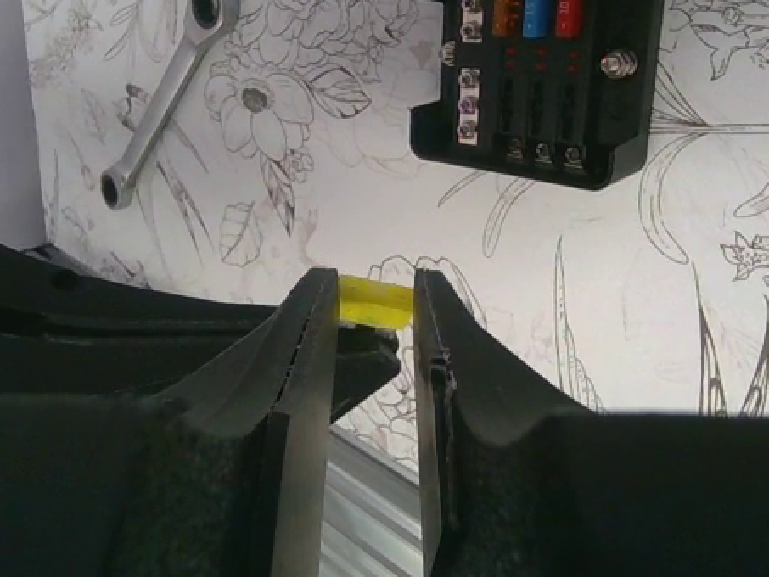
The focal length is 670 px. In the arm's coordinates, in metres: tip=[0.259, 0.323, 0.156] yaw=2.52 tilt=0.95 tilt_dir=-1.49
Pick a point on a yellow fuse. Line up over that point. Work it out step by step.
Yellow fuse: at (379, 304)
Spot straight below the gripper: (366, 282)
Error right in the picture ≈ 0.003 m
Error up in the picture ≈ -0.004 m
Picture right, in the arm's axes = (cos(yaw), sin(yaw)) = (cos(2.52), sin(2.52)) = (-0.813, 0.582)
Picture up, in the arm's axes = (-sin(yaw), cos(yaw)) = (-0.582, -0.813)
Move = error right * picture right + error up * picture up = 0.003 * (-0.813, 0.582) + (-0.004) * (-0.582, -0.813) = (0.000, 0.005) m
New position = tip + move = (0.259, 0.323) + (0.000, 0.005) = (0.259, 0.328) m
Distance to move = sqrt(0.000^2 + 0.005^2) = 0.005 m
Lined up already (within 0.02 m)? 0.005 < 0.02, so yes
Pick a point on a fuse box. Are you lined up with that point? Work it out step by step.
Fuse box: at (552, 22)
Spot straight below the gripper: (366, 282)
Error right in the picture ≈ -0.018 m, ignoring height (the point only appears right of the landing spot because of the viewpoint)
Error up in the picture ≈ 0.063 m
Picture right, in the arm's axes = (cos(yaw), sin(yaw)) = (cos(2.52), sin(2.52)) = (-0.813, 0.582)
Picture up, in the arm's axes = (-sin(yaw), cos(yaw)) = (-0.582, -0.813)
Move = error right * picture right + error up * picture up = -0.018 * (-0.813, 0.582) + 0.063 * (-0.582, -0.813) = (-0.022, -0.062) m
New position = tip + move = (0.259, 0.323) + (-0.022, -0.062) = (0.237, 0.261) m
Distance to move = sqrt((-0.022)^2 + (-0.062)^2) = 0.066 m
Lined up (within 0.02 m)? 0.066 >= 0.02, so no
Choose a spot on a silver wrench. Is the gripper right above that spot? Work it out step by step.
Silver wrench: at (213, 5)
Spot straight below the gripper: (366, 282)
Error right in the picture ≈ -0.258 m
Error up in the picture ≈ 0.084 m
Picture right, in the arm's axes = (cos(yaw), sin(yaw)) = (cos(2.52), sin(2.52)) = (-0.813, 0.582)
Picture up, in the arm's axes = (-sin(yaw), cos(yaw)) = (-0.582, -0.813)
Move = error right * picture right + error up * picture up = -0.258 * (-0.813, 0.582) + 0.084 * (-0.582, -0.813) = (0.161, -0.218) m
New position = tip + move = (0.259, 0.323) + (0.161, -0.218) = (0.420, 0.105) m
Distance to move = sqrt(0.161^2 + (-0.218)^2) = 0.271 m
Lined up (within 0.02 m)? 0.271 >= 0.02, so no
